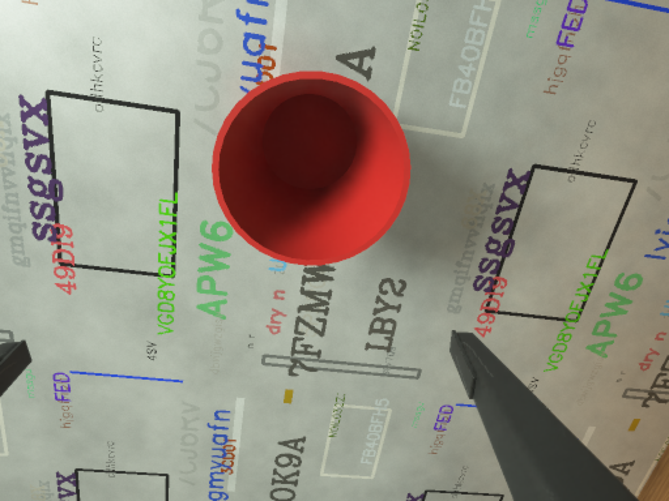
How much is the distance from the point at (593, 174) to the cup @ (311, 167)?
Answer: 18.3 cm
Please report the distance between the lens and the point at (361, 223).
Answer: 24.1 cm
Which is nearer to the camera, would you say: the cup @ (311, 167) or the point at (502, 321)?
Answer: The cup @ (311, 167)
i need the depth for the point at (593, 174)
Answer: 30.6 cm
What's the camera's distance to the point at (158, 52)?
Answer: 26.1 cm
How long would a straight line from the point at (361, 223) to the point at (158, 52) be?
Answer: 14.8 cm
